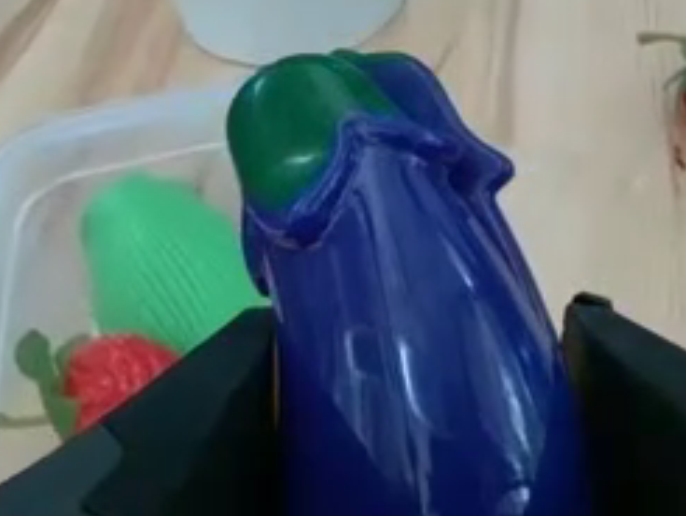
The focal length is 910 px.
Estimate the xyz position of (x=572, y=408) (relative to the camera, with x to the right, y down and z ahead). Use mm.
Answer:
(22, 14, 87)

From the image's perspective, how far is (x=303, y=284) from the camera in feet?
0.291

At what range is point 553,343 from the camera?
0.088 m

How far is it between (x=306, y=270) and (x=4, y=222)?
0.549ft

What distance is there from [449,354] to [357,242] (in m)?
0.014

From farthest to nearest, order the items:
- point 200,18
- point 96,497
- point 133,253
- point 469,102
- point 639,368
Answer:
point 200,18
point 469,102
point 133,253
point 639,368
point 96,497

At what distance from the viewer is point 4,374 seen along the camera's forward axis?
0.706 ft

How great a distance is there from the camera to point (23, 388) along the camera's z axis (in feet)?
0.704

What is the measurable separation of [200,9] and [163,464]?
0.288m

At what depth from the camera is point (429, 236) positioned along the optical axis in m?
0.086

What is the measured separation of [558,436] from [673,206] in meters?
0.211

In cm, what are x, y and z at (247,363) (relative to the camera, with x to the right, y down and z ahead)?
(-0.9, 1.0, 8.9)

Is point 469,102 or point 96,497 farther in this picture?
point 469,102

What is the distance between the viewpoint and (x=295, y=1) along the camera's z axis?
317 millimetres

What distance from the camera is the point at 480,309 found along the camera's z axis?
0.276 feet

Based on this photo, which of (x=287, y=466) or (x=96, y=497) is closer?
(x=96, y=497)

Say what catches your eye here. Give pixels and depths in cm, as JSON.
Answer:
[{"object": "strawberry", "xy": [99, 371], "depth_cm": 19.0}, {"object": "dark purple eggplant", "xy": [404, 371], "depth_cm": 8.2}]

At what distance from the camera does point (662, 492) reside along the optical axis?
81 millimetres
